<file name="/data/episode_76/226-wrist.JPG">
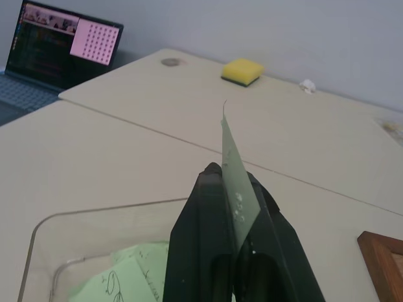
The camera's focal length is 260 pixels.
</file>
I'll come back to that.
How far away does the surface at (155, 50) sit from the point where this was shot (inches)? 29.8 inches
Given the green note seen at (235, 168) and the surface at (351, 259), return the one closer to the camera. the green note seen at (235, 168)
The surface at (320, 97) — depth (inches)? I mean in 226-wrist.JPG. 24.5 inches
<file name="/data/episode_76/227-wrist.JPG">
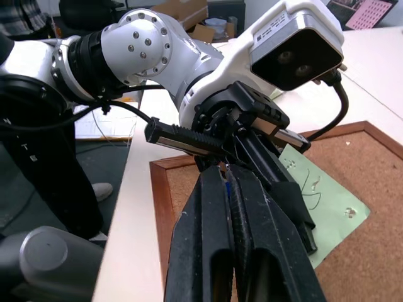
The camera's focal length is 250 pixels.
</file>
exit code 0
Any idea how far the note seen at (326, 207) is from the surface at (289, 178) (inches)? 0.8 inches
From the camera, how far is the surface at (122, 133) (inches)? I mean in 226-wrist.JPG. 14.2 inches
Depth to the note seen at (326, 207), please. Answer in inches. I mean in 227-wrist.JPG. 4.4 inches
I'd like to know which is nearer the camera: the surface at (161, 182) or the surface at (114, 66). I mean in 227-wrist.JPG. the surface at (114, 66)
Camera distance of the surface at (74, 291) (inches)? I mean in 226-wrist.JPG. 7.0 inches
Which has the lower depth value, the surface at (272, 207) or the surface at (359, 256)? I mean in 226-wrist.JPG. the surface at (272, 207)
